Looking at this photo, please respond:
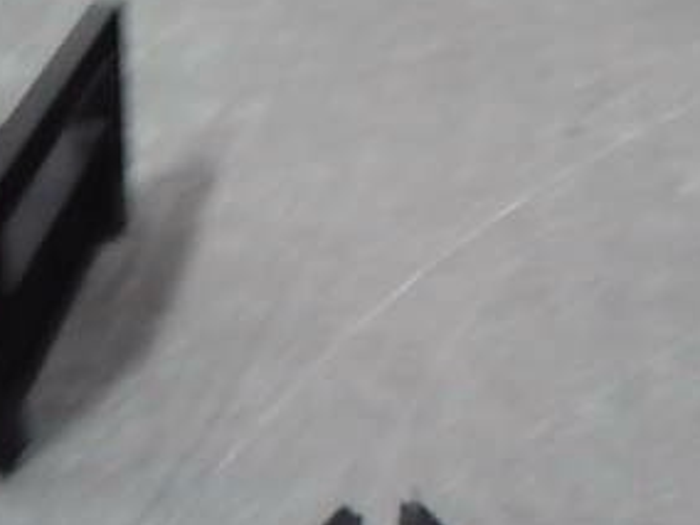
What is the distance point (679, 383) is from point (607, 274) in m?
0.05

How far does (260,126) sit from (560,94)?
0.14 metres

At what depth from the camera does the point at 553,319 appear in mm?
351

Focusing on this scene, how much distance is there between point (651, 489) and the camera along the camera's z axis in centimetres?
29.6

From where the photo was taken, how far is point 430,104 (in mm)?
460

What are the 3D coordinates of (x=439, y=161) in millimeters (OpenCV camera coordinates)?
(34, -39, 423)

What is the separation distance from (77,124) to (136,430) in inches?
3.51

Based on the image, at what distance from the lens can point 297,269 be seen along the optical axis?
0.36 metres

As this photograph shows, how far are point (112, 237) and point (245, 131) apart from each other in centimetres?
8.7

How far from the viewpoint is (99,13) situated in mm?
318

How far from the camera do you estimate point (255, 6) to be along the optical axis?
51.9cm

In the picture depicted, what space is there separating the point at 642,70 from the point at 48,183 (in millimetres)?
308

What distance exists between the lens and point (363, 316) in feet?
1.12

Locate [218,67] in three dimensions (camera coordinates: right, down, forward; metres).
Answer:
(-0.055, -0.081, 0.467)

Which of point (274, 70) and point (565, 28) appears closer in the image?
point (274, 70)

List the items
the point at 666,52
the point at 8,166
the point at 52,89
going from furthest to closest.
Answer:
the point at 666,52 > the point at 52,89 > the point at 8,166

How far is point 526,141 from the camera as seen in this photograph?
44.4 cm

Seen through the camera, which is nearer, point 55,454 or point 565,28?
point 55,454

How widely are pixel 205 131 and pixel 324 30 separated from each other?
0.11 meters

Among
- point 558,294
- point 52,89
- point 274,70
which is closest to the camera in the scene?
point 52,89

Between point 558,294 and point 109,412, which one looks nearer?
point 109,412

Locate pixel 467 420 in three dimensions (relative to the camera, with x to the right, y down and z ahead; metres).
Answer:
(0.033, 0.044, 0.310)

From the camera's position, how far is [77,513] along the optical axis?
26.9 centimetres
